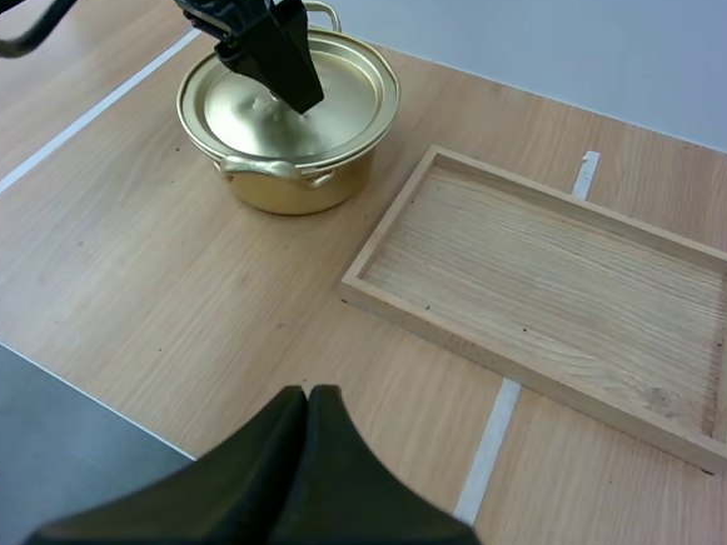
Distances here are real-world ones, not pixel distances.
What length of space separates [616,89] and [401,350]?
1.101 ft

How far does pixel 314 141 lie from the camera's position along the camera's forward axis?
0.348 meters

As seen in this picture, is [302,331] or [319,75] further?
[319,75]

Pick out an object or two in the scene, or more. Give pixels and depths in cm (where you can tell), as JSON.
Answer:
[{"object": "pot", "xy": [289, 110]}, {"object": "wooden tray", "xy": [549, 285], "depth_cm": 35.9}]

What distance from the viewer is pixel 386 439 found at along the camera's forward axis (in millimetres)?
303

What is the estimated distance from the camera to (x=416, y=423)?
309 mm

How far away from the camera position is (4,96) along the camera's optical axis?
19.05 inches

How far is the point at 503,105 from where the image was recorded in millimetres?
487

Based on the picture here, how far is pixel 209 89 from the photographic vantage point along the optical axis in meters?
0.387

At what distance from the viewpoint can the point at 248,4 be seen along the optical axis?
0.832 feet

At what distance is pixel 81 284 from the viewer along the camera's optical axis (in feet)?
1.193

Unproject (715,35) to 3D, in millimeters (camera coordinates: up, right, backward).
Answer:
(192, 284, -390)

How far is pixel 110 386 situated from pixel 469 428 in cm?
23.6

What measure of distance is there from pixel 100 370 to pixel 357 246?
202 millimetres

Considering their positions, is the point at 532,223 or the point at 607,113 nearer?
the point at 532,223

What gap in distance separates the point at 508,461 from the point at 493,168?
9.08 inches

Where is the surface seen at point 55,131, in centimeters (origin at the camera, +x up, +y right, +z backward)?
(13.3, -29.0, -45.7)

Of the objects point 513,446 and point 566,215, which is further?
point 566,215
